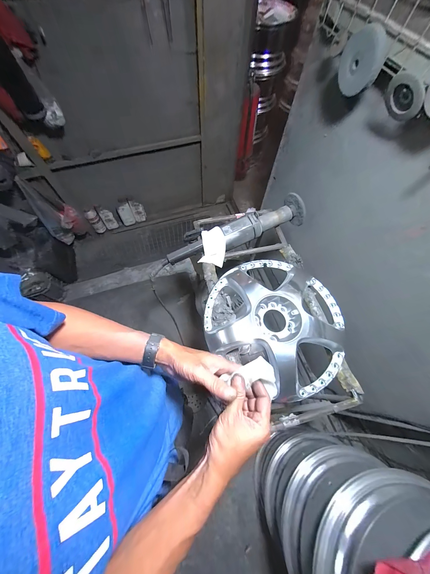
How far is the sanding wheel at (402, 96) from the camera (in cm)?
46.7
